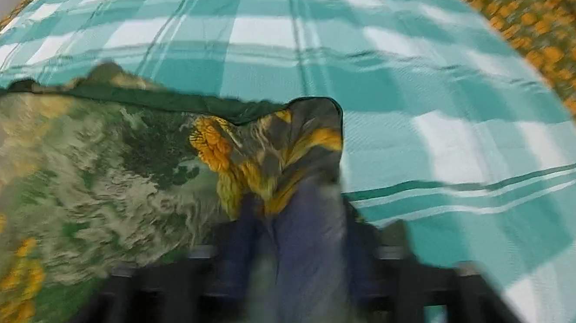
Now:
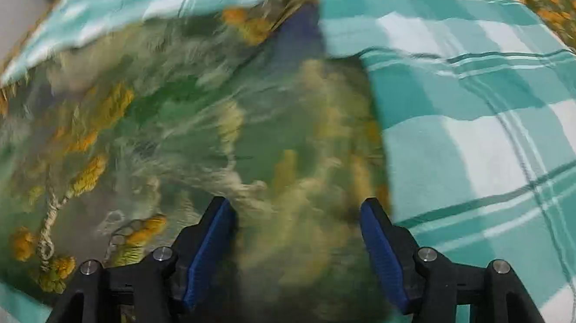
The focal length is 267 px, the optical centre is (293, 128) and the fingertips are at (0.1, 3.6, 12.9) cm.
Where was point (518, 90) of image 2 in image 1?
[550, 222]
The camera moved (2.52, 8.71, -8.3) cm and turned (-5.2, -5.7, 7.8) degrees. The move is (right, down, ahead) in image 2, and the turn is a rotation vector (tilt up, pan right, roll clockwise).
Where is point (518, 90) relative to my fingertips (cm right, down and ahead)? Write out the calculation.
Match in image 1: (550, 222)
Lens distortion: too large to triangulate
Estimated depth ≈ 20.3 cm
Right of the camera ≈ 23.6 cm
Down from the camera ≈ -3.9 cm
From the fingertips = (right, down, depth) − fingertips = (23.6, -3.9, 20.3) − (0.1, 3.6, 12.9) = (23.5, -7.5, 7.4) cm
Would closing now pinch that exact spot? no
